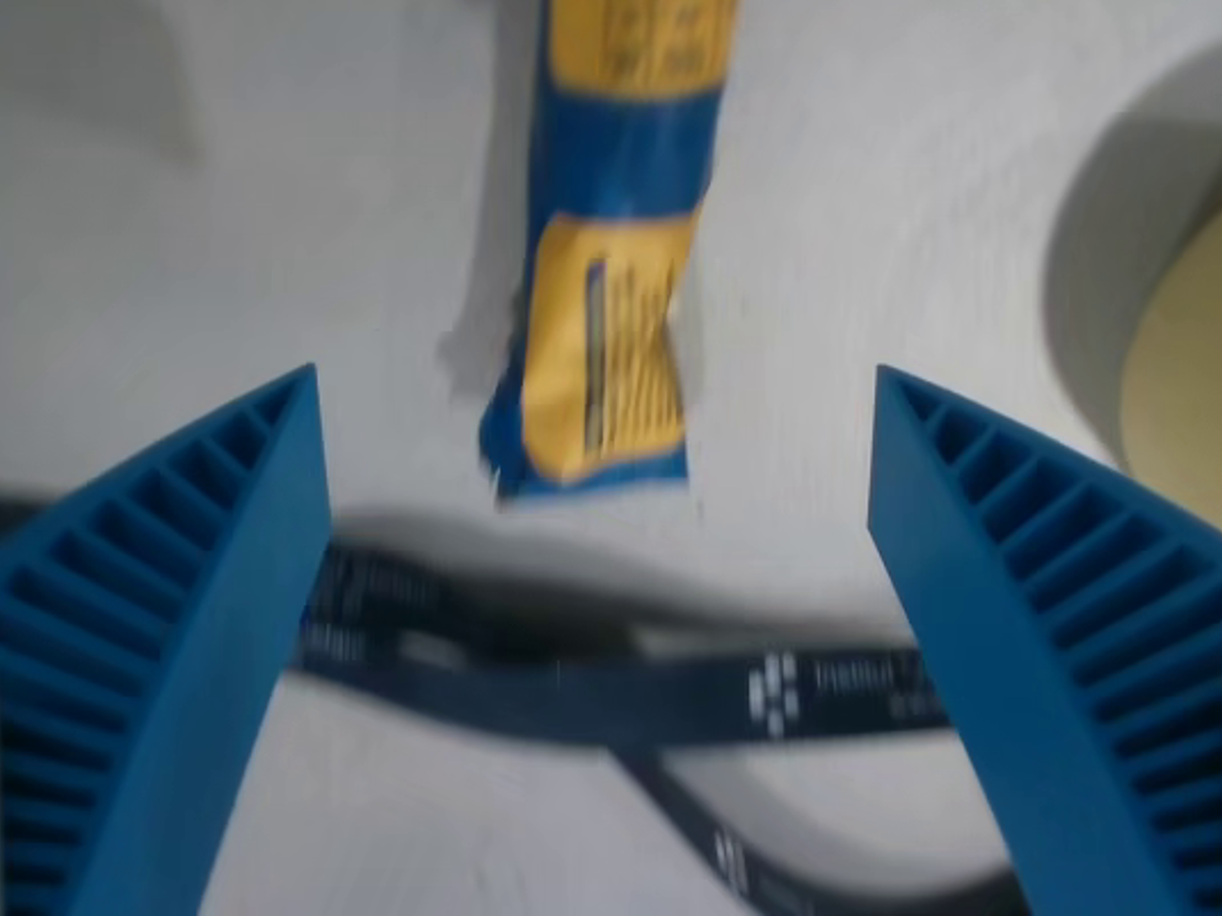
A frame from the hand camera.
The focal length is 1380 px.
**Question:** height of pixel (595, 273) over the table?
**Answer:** It's 34 mm up.

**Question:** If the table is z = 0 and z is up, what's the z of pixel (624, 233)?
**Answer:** It's 35 mm up.

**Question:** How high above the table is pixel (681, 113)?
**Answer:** Its height is 34 mm.

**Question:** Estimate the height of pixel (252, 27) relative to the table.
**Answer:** Its height is 0 mm.

